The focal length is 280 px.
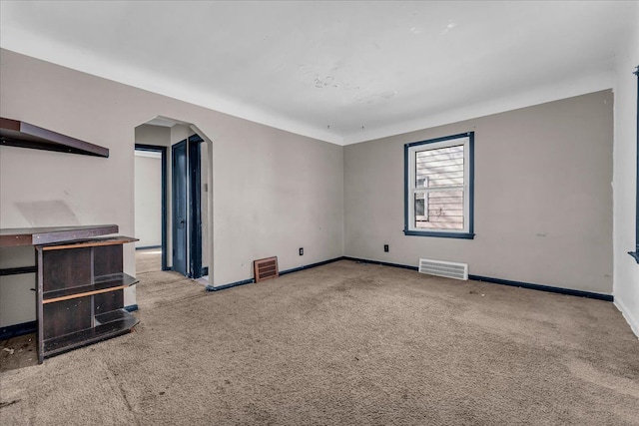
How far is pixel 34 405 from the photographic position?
4.95 ft

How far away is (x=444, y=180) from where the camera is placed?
14.6 ft

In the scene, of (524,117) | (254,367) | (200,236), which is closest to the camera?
(254,367)

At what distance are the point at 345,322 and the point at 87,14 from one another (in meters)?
3.28

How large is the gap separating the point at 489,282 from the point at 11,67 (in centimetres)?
565

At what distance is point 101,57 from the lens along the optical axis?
265 cm

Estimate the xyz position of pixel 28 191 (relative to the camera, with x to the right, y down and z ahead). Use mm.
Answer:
(-2454, -185, 2328)

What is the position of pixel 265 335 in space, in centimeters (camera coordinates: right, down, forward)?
(-46, 104, 233)

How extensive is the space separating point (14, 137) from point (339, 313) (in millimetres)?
3093

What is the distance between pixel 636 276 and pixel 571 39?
2124mm

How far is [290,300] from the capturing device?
10.6 ft

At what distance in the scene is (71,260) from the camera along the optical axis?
230 cm

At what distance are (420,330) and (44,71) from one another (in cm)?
400

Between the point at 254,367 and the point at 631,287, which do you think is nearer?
the point at 254,367

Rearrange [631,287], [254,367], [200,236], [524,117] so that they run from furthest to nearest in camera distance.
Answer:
1. [200,236]
2. [524,117]
3. [631,287]
4. [254,367]

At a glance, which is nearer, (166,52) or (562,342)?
(562,342)

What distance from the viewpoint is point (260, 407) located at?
1.48m

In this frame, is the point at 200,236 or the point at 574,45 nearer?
the point at 574,45

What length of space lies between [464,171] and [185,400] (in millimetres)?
4324

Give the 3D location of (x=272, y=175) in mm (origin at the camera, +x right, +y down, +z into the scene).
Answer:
(-753, -602, 4383)

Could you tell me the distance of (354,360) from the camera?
1.94 metres

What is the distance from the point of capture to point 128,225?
9.37ft

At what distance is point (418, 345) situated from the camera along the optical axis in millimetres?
2146
